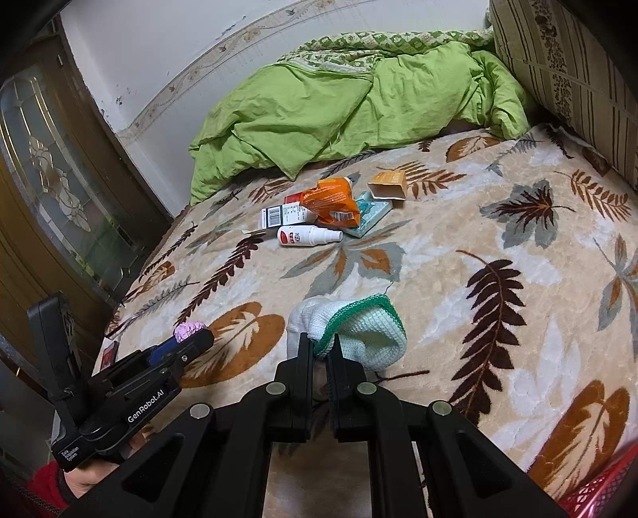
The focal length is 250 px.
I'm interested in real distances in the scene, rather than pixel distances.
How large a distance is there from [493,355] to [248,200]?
0.569 metres

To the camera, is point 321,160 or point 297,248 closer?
point 297,248

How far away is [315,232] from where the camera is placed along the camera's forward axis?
13.12 inches

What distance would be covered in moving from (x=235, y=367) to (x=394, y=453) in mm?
226

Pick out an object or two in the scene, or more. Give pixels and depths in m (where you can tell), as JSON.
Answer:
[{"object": "glazed wooden door", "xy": [52, 191]}, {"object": "white knitted glove", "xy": [359, 330], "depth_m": 0.115}, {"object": "small orange carton", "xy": [388, 183], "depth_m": 0.294}, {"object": "teal packet", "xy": [368, 212], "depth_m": 0.310}]

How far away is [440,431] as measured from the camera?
5.2 cm

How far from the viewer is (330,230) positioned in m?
0.333

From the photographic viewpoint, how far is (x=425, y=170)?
1.227 ft

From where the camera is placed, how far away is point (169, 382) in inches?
4.98

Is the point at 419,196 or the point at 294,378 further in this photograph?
the point at 419,196

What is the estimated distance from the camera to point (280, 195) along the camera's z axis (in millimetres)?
511

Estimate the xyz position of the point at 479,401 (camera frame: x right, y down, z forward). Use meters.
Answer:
(0.116, 0.089, 0.126)

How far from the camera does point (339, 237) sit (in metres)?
0.323

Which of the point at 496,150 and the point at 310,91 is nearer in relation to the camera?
the point at 496,150

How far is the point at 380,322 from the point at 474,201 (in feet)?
0.896

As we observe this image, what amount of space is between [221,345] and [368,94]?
0.627m

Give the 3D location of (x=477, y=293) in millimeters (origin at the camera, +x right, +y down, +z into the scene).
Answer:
(148, 17, 186)

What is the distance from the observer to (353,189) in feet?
1.362
